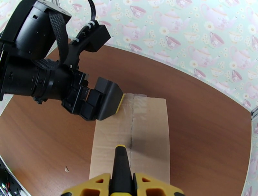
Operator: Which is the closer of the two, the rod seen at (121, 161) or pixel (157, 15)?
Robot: rod seen at (121, 161)
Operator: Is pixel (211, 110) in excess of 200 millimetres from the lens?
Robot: yes
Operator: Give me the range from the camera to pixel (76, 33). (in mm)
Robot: 663
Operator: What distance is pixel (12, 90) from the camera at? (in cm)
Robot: 11.9
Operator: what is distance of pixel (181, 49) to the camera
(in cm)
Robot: 48.3
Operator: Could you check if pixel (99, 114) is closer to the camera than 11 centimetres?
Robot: no
